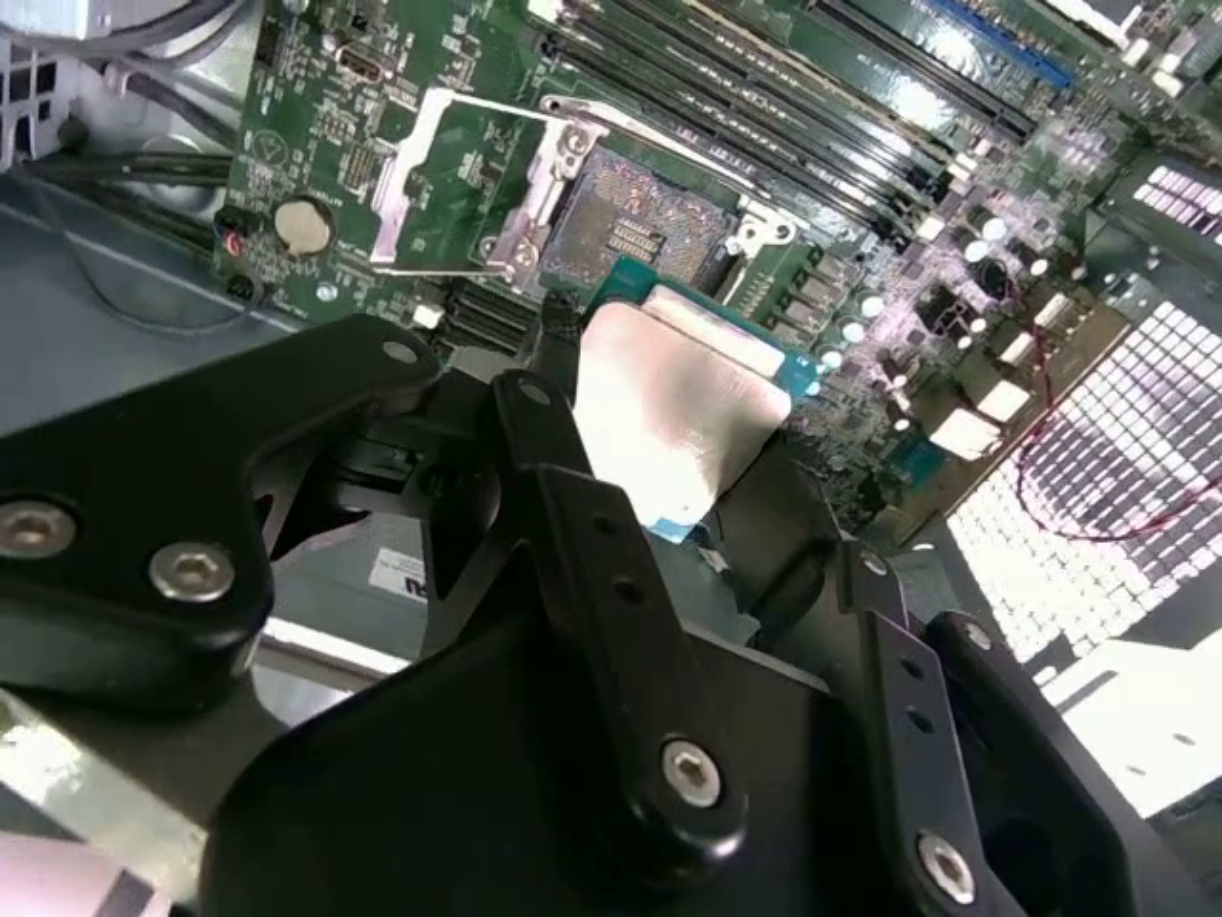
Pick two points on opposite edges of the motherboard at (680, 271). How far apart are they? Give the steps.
Physical size ~ 32.8 cm
Edge pixels: (220, 271), (1085, 271)
Apparent size = 1085 - 220 = 865 px
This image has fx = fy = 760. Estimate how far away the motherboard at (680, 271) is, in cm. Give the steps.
Distance from the camera = focal length * physical size / apparent size = 760 * 32.8 / 865 = 28.8 cm
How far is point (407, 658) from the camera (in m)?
0.202
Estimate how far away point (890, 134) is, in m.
0.259
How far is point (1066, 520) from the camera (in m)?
0.258
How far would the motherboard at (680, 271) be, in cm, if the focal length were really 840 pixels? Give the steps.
Distance from the camera = focal length * physical size / apparent size = 840 * 32.8 / 865 = 31.9 cm
